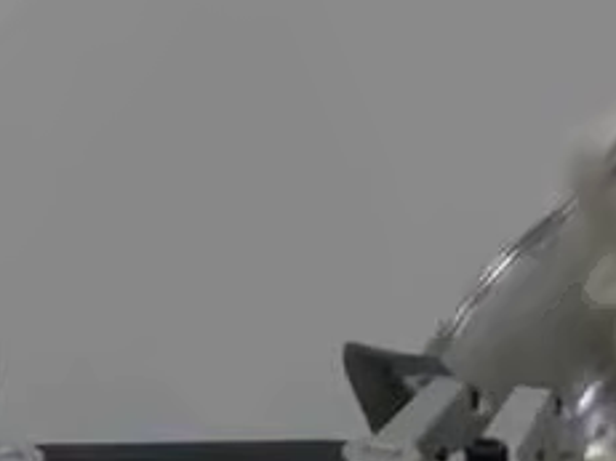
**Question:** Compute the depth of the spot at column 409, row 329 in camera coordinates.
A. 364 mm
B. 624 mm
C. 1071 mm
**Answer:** B. 624 mm

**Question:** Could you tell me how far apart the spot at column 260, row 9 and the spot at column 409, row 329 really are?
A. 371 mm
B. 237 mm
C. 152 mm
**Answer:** B. 237 mm

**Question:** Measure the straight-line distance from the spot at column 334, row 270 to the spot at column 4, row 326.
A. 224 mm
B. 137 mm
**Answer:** A. 224 mm

